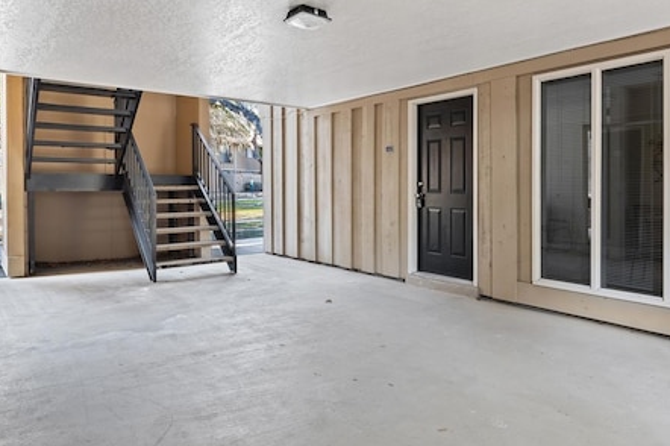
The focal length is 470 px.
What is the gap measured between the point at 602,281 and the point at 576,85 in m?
1.81

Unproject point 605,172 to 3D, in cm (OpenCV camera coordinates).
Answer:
(241, -45, 395)

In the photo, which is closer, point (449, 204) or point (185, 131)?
point (449, 204)

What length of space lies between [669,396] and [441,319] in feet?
6.29

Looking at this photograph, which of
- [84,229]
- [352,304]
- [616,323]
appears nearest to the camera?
[616,323]

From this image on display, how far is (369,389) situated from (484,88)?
3.43m

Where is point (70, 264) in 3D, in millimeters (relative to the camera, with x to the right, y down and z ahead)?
(-4069, 619, 7670)

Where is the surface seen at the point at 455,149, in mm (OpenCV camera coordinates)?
(1424, -867, 5326)

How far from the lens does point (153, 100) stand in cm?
822

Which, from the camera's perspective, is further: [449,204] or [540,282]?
[449,204]

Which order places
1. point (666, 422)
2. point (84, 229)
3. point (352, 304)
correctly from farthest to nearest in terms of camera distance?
point (84, 229) → point (352, 304) → point (666, 422)

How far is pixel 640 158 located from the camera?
3.71 m

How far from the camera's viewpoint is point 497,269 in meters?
4.83

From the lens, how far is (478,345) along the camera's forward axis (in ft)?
11.7

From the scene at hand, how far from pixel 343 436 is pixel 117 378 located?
63.2 inches

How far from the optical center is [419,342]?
3676mm

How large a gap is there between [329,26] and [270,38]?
59cm

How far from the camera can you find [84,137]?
763 cm

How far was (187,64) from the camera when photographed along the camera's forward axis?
475 centimetres

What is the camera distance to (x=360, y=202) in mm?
6631

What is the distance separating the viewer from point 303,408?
264cm

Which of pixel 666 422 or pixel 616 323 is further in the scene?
pixel 616 323

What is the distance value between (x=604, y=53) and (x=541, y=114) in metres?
0.77
